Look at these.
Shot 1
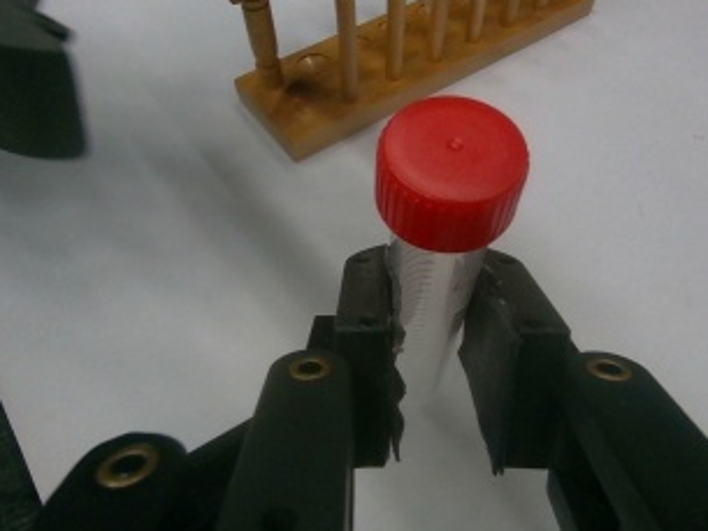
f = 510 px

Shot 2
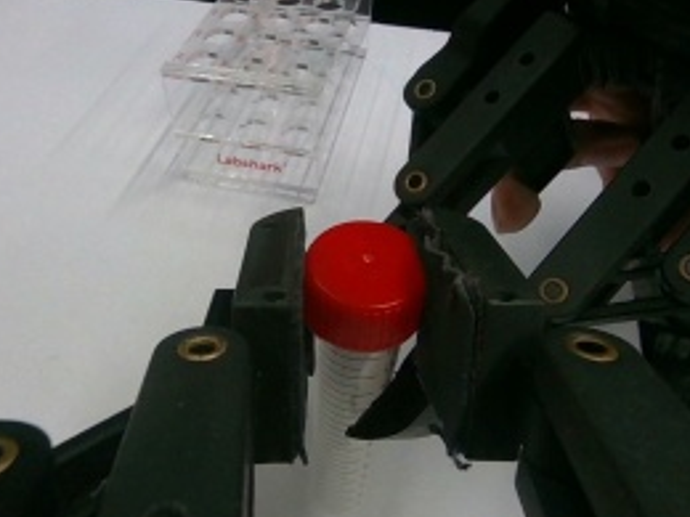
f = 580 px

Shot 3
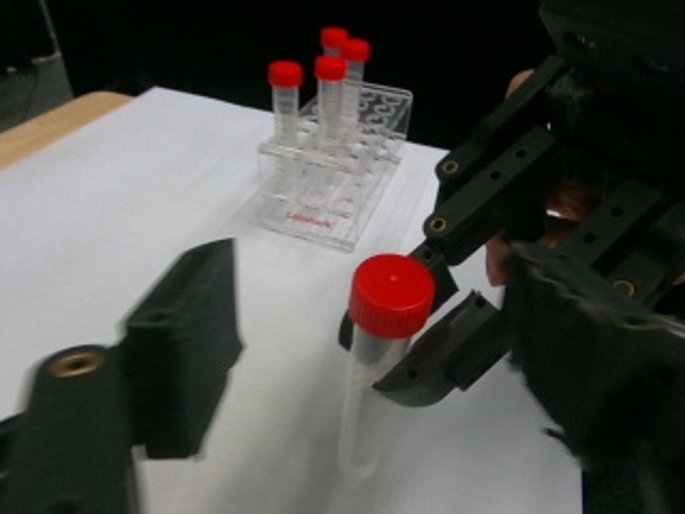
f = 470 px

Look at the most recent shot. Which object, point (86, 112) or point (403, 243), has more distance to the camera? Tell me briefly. Point (86, 112) is further away.
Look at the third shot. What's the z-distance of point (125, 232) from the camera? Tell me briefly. 36.0 cm or so.
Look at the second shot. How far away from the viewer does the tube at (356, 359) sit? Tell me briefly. It's 8.9 cm away.
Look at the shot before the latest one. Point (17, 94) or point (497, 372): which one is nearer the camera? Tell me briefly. Looks like point (497, 372).
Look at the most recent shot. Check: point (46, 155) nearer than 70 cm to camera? Yes.
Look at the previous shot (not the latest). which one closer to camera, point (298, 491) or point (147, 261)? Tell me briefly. Point (298, 491), by the look of it.
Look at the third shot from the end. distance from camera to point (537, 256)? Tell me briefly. Roughly 23.6 cm.
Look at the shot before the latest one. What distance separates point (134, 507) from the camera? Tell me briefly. Looks like 4.9 cm.
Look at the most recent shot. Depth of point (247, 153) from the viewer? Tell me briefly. That's 47.2 cm.
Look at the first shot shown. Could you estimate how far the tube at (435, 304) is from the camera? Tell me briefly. Depth: 8.4 cm.
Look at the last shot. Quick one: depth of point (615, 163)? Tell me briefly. The depth is 13.8 cm.
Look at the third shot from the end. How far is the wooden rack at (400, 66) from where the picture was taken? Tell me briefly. Roughly 28.1 cm.
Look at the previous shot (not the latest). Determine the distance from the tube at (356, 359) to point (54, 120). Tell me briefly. I get 34.2 cm.
